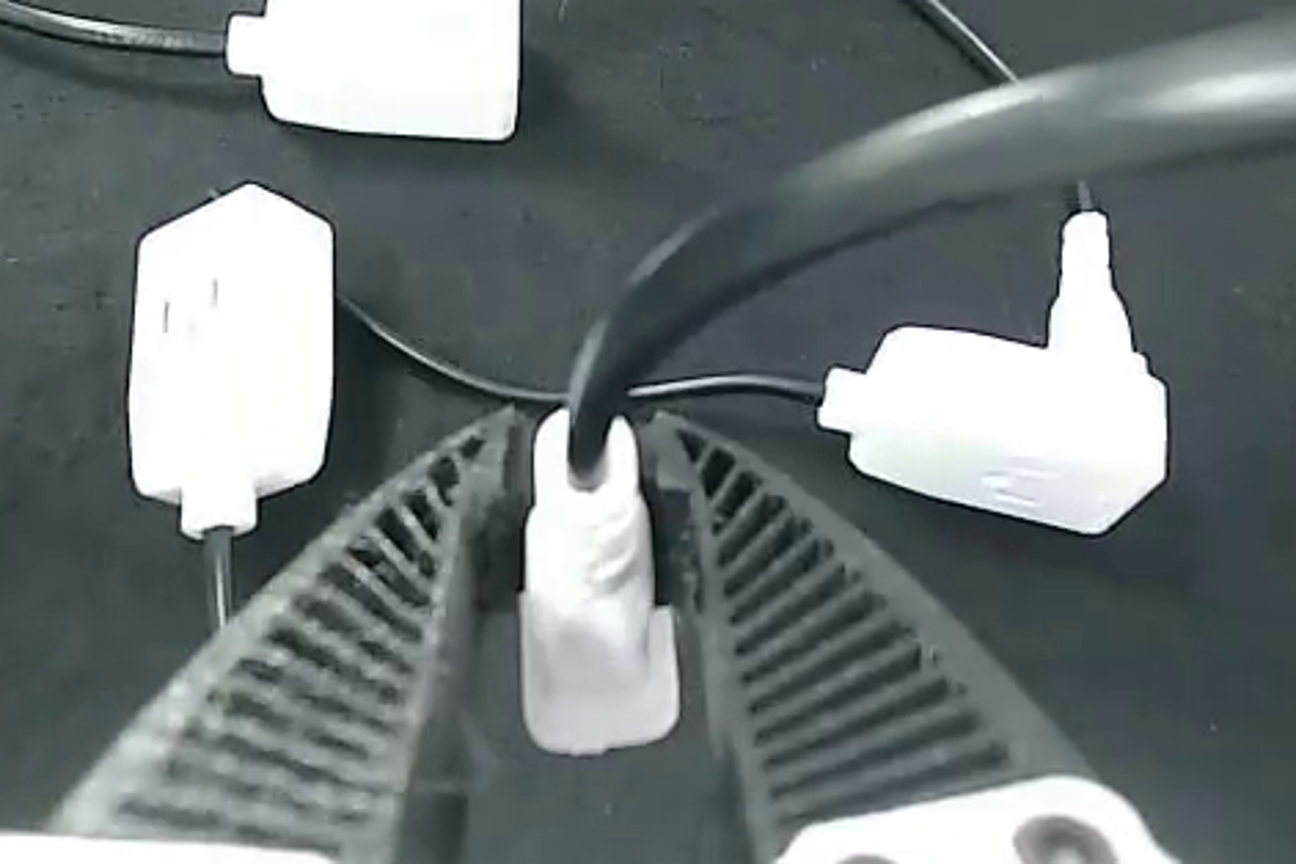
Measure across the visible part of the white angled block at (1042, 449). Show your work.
Physical size ≈ 4.3 cm
Edges: (968, 331), (1096, 536)
Size in the image = √((1096 - 968)² + (536 - 331)²) = 242 px
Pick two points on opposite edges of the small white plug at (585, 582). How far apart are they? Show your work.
Physical size ≈ 1.2 cm
Edges: (522, 585), (652, 580)
Size in the image = √((652 - 522)² + (585 - 580)²) = 130 px
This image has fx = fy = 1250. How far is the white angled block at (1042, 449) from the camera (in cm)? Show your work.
Depth = focal length · physical size / size in the image = 1250 · 4.3 / 242 = 22.2 cm
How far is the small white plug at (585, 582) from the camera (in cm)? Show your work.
Depth = focal length · physical size / size in the image = 1250 · 1.2 / 130 = 11.5 cm
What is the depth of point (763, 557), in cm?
10.8
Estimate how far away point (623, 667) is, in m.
0.122
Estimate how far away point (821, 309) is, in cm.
24.2
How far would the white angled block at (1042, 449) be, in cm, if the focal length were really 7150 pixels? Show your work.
Depth = focal length · physical size / size in the image = 7150 · 4.3 / 242 = 127.0 cm
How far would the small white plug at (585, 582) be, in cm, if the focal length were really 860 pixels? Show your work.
Depth = focal length · physical size / size in the image = 860 · 1.2 / 130 = 7.9 cm
